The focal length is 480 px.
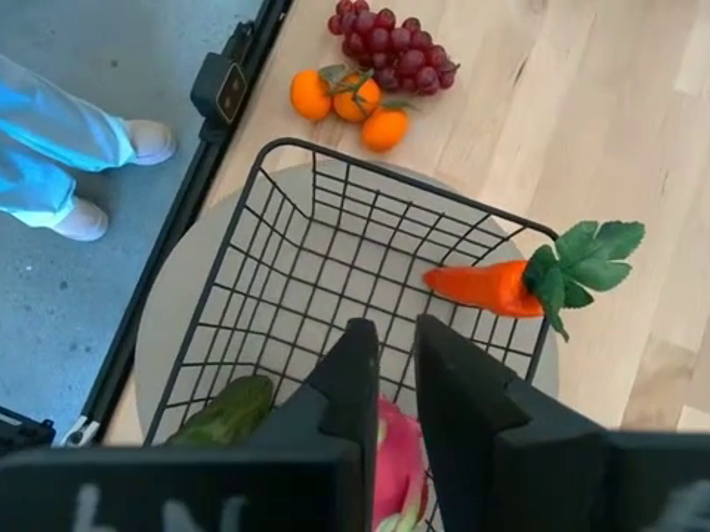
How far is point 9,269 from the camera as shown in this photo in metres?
1.129

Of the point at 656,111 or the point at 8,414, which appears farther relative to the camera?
the point at 8,414

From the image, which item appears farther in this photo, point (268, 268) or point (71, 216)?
point (71, 216)

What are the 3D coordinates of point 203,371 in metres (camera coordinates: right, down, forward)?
(-0.122, 0.085, 0.378)

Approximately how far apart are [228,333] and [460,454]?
1.246 feet

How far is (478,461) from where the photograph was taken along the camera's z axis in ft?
0.213

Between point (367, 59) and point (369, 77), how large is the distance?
5.3 centimetres

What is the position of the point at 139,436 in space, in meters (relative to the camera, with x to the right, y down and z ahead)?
(-0.189, 0.150, 0.409)

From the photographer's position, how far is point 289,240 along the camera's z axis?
0.421 m

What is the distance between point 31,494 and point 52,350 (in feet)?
4.279

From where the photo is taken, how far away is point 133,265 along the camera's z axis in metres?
1.155

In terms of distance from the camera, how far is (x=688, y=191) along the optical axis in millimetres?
465

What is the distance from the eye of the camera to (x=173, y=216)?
432 millimetres

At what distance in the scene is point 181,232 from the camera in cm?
43.2

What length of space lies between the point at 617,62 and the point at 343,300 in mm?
362

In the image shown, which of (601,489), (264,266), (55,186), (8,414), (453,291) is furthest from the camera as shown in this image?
(55,186)

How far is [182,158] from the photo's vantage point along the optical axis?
1197mm

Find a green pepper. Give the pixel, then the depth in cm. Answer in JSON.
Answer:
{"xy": [224, 410], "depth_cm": 34.3}
